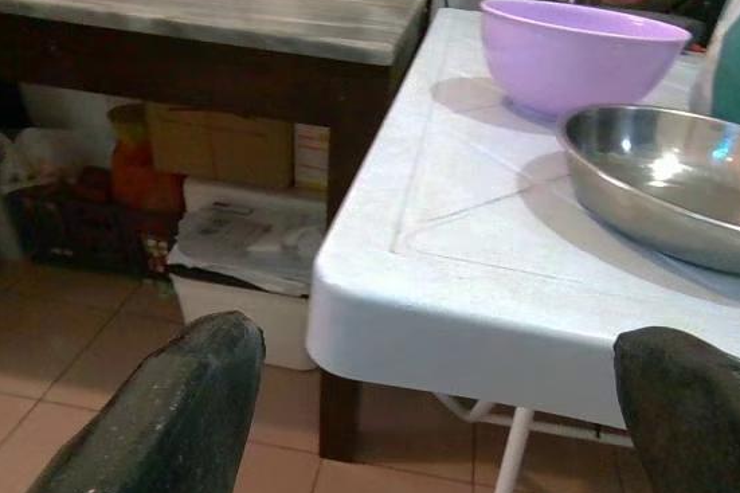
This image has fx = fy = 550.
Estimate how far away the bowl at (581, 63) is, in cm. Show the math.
Actual size ≈ 12.0 cm
Edges: (486, 54), (666, 71)
Apparent size = √((666 − 486)² + (71 − 54)²) = 181 px
Depth = focal length × actual size ÷ apparent size = 550 × 12.0 ÷ 181 = 36.5 cm
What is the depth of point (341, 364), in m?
0.21
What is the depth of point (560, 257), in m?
0.23
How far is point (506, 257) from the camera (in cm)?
22.7
